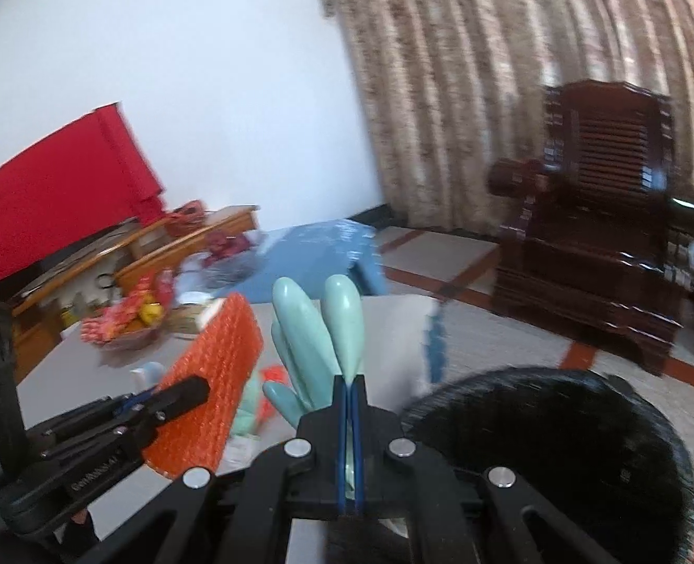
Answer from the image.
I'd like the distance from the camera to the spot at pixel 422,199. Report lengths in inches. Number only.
90.2
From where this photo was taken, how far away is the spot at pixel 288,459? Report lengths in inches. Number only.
2.8
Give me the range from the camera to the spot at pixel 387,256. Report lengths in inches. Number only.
81.3
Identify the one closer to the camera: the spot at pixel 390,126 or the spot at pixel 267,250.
spot at pixel 267,250
